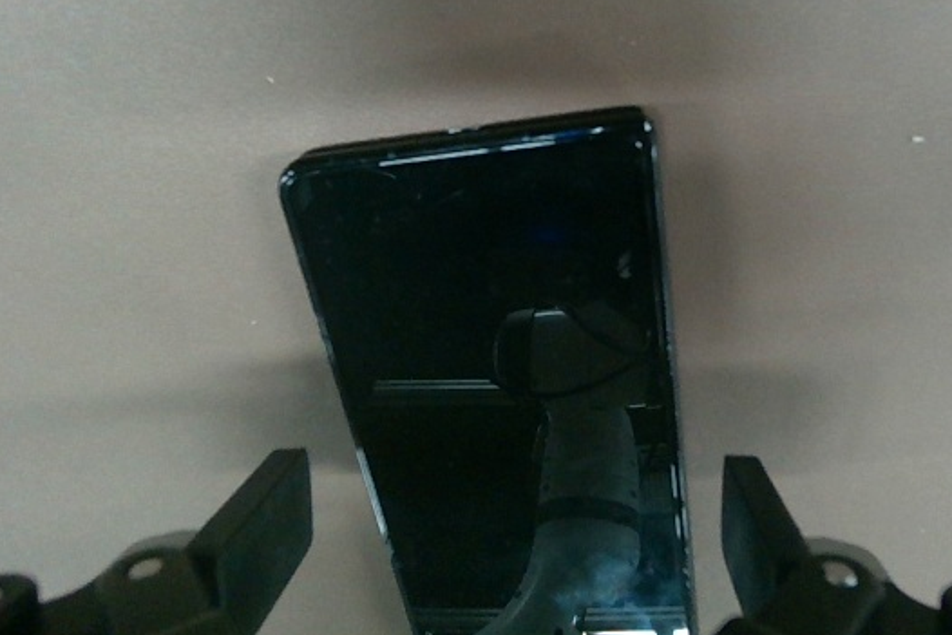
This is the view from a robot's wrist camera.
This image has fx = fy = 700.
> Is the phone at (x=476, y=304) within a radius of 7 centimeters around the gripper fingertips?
yes
